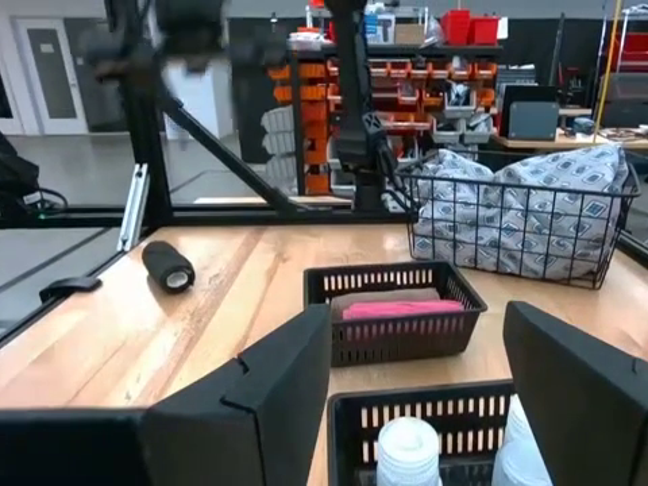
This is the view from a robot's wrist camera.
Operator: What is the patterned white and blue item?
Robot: It is a bunched-up piece of patterned fabric.
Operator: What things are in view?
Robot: A wooden table with black plastic baskets, a wire basket, folded cloths, white containers and a black cylinder, with a robot arm and storage shelves behind.
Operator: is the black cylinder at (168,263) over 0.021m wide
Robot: yes
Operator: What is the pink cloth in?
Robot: A black plastic basket
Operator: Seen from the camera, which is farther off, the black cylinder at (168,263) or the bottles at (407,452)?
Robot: the black cylinder
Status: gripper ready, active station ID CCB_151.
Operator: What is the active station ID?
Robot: CCB_151
